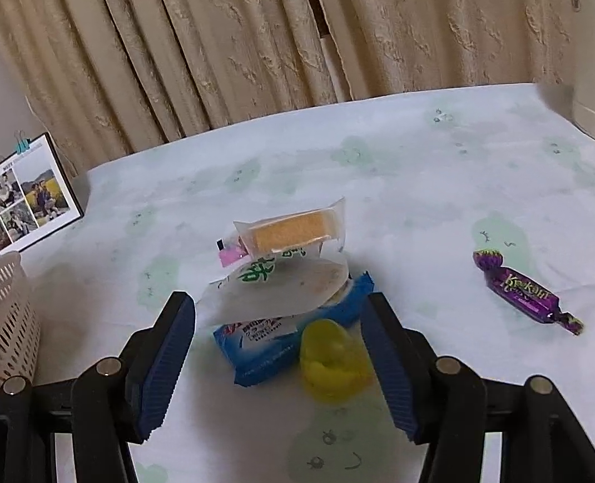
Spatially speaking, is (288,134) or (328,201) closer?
(328,201)

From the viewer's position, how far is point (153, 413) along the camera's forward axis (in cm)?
7.2

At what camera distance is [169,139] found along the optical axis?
93.5cm

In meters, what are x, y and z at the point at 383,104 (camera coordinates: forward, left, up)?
(0.376, -0.105, 0.161)

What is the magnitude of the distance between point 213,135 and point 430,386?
0.427 m

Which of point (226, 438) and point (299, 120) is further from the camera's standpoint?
point (299, 120)

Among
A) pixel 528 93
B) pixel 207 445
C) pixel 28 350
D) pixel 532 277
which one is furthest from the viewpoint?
pixel 528 93

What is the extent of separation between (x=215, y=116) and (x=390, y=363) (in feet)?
2.844

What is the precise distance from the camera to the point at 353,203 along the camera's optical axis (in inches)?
11.48

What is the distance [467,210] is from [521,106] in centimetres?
22.1

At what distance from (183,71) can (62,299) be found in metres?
0.686

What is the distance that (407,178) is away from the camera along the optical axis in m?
0.297

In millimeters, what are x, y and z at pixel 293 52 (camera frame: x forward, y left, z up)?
(733, 5, 454)

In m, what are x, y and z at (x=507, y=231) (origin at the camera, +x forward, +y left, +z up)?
(0.216, -0.154, 0.004)

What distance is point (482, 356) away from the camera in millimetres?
159

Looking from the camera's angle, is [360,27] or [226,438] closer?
[226,438]

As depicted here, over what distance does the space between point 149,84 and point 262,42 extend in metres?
0.350

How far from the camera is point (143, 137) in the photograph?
0.932 metres

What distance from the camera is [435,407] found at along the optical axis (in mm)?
68

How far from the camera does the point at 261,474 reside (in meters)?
0.144

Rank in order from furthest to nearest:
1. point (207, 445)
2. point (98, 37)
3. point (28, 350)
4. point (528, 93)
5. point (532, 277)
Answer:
1. point (98, 37)
2. point (528, 93)
3. point (28, 350)
4. point (532, 277)
5. point (207, 445)

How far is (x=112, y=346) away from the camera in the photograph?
0.235m

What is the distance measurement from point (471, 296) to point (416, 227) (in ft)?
0.248
